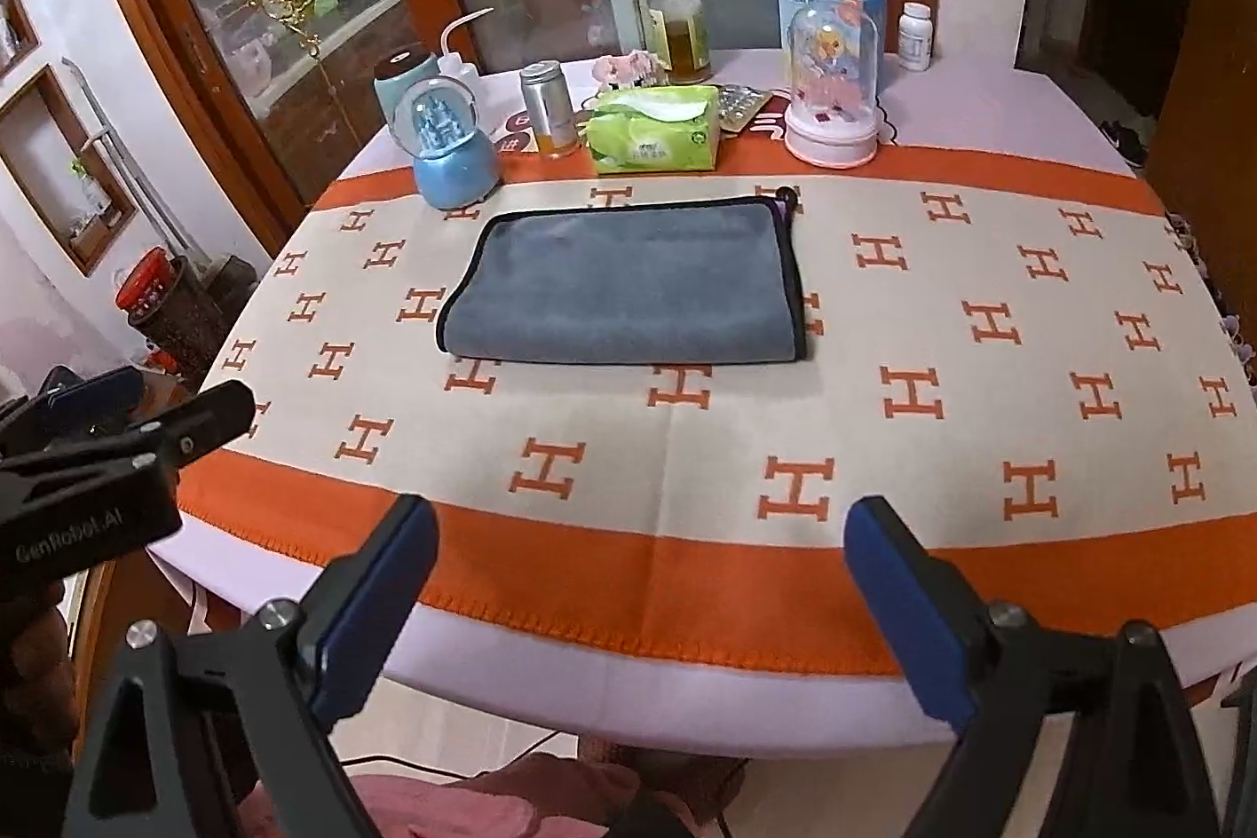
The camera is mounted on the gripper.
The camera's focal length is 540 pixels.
Size comparison in the real world: which is bigger, the blue snow globe or the grey microfibre towel @ x=691, y=280?
the grey microfibre towel
The small white bottle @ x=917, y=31 stays where it is. Does the grey microfibre towel @ x=691, y=280 need to be moved left or right to reach it?
right
Toward which side of the frame must the blue snow globe be moved to get to the grey microfibre towel @ x=691, y=280? Say left or right.
right
In the picture, would the green tissue pack be moved right or left to get to the blue snow globe?
left
relative to the grey microfibre towel @ x=691, y=280, is the blue snow globe down or up in the photo
up
Answer up or down. In the frame, which way is the green tissue pack from the grey microfibre towel @ x=691, y=280?
up
